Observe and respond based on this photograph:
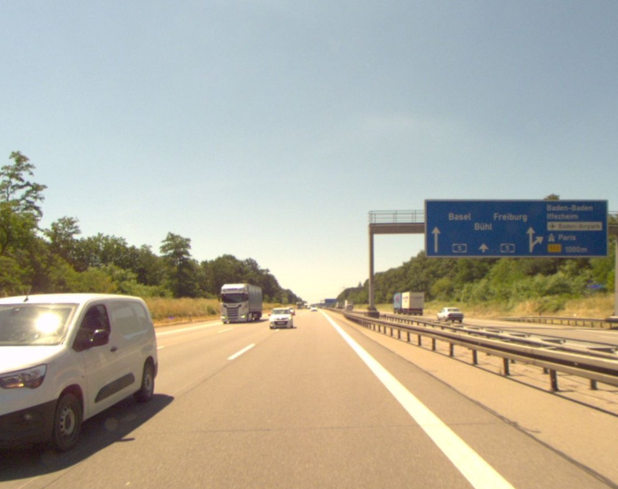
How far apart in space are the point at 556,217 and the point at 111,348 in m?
40.5

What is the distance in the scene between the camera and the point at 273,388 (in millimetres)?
10006

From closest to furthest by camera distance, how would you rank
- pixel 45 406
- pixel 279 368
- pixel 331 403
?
pixel 45 406, pixel 331 403, pixel 279 368

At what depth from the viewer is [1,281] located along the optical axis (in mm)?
36338

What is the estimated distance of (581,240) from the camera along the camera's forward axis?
132 feet

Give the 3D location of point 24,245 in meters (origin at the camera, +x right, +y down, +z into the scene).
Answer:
(-25.32, 0.28, 46.47)

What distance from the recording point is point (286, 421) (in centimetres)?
713

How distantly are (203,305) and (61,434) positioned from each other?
71.2 m

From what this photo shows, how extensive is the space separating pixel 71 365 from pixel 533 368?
691 cm

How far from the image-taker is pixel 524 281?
74.4 metres

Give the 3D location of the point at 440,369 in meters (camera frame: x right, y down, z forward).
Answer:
(3.19, 3.05, 12.14)

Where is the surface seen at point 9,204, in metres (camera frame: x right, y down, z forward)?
(-24.67, -3.08, 43.63)

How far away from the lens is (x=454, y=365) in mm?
12851

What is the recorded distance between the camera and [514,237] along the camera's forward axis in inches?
1589

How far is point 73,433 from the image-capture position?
18.6ft

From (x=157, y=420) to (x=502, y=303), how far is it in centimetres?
7200

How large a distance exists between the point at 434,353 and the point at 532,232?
28183 mm

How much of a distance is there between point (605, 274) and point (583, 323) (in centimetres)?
1733

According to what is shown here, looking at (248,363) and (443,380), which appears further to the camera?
(248,363)

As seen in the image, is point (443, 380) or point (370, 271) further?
point (370, 271)

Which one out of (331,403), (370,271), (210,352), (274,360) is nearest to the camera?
(331,403)

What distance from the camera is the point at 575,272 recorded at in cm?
7326

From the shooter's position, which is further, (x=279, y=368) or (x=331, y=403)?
(x=279, y=368)
